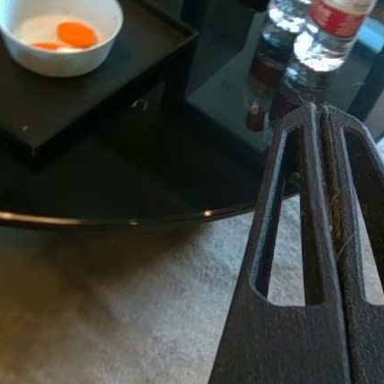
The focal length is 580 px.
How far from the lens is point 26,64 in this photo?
1.920ft

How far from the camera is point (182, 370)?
2.952 feet

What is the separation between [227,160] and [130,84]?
13.0 centimetres

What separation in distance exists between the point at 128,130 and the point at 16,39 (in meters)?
0.133

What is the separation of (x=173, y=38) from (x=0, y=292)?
49.1 centimetres

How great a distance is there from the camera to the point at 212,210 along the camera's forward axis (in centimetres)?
54.3

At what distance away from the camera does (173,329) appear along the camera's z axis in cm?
93.4

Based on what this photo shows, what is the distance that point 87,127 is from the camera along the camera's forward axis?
575 millimetres

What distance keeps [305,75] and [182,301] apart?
1.477 feet

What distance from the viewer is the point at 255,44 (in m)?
0.698

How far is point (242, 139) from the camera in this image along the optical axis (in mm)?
598

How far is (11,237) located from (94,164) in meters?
0.481

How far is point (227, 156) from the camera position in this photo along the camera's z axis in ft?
1.900

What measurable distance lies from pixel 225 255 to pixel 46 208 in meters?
0.547

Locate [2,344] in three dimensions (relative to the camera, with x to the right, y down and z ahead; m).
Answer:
(-0.260, 0.213, 0.882)

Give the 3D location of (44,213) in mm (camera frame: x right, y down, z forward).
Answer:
(-121, 17, 511)

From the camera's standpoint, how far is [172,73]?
639 millimetres

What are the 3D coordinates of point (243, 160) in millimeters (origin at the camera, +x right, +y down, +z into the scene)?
(53, -32, 580)

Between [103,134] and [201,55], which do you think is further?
[201,55]
